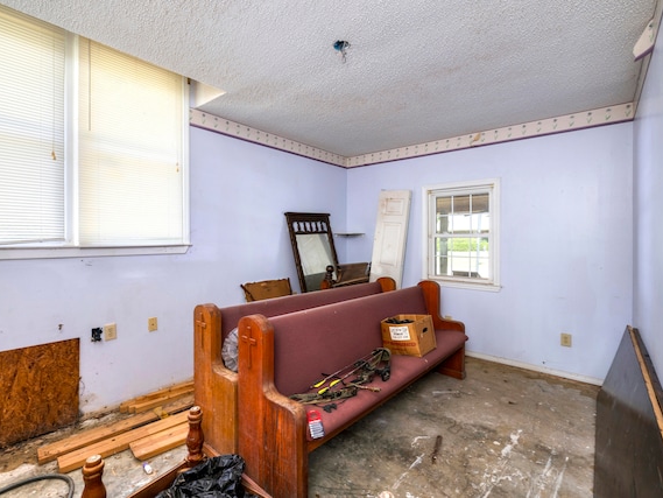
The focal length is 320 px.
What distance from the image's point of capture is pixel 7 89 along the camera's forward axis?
6.59 ft

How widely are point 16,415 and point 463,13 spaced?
11.7ft

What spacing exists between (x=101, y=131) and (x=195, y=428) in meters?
2.24

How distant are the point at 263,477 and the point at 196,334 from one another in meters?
0.88

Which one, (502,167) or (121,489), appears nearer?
(121,489)

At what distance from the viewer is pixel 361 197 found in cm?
465

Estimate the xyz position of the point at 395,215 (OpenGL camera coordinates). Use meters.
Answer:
(0.82, 0.44, -4.20)

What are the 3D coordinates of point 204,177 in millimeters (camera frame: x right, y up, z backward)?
(-1218, 680, -3063)

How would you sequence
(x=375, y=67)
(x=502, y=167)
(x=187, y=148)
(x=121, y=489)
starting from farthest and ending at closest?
(x=502, y=167) > (x=187, y=148) > (x=375, y=67) > (x=121, y=489)

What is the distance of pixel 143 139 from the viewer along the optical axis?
2.64 m

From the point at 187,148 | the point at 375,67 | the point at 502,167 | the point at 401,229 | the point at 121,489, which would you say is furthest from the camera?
the point at 401,229

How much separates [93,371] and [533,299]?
3959 millimetres

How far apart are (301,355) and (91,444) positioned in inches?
57.7

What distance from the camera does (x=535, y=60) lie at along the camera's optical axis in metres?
2.18

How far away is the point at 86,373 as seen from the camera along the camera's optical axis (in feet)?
7.62

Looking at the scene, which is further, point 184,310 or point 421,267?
point 421,267

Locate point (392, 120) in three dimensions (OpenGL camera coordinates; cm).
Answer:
(61, 130, -329)

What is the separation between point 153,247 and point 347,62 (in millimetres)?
2102

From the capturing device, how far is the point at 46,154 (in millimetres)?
2162

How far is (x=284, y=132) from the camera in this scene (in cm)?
364

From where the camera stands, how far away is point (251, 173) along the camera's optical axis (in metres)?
3.47

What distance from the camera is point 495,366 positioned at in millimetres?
3408

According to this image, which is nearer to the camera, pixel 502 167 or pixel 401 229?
pixel 502 167
